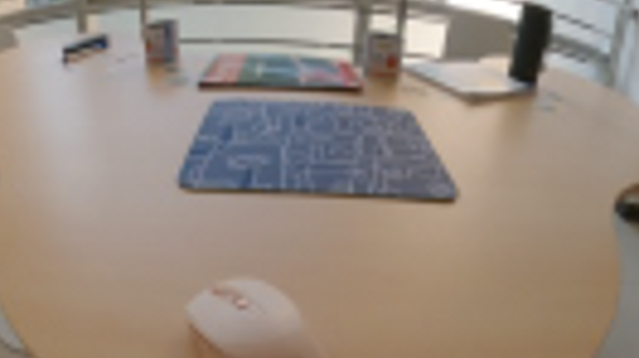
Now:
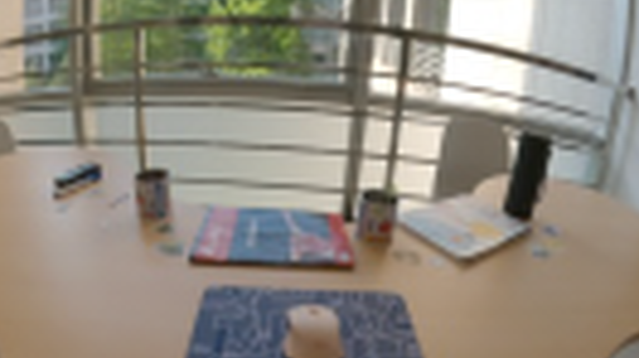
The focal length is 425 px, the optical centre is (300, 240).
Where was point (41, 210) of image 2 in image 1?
[47, 74]
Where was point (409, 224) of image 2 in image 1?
[415, 71]
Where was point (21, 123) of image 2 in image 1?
[24, 31]
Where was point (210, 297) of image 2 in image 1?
[217, 106]
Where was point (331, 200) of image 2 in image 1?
hidden
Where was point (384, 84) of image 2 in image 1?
out of view
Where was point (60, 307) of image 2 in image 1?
[65, 125]
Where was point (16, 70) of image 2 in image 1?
out of view
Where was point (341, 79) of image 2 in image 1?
out of view
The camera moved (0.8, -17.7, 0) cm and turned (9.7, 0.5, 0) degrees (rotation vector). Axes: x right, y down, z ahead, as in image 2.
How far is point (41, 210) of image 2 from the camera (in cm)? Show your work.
Same point in image 1: (47, 74)
Lens distortion: too large to triangulate
Depth by eye ~ 83.2 cm
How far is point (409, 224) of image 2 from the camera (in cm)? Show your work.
Same point in image 1: (415, 71)
Lens distortion: too large to triangulate
Depth by eye ~ 84.8 cm
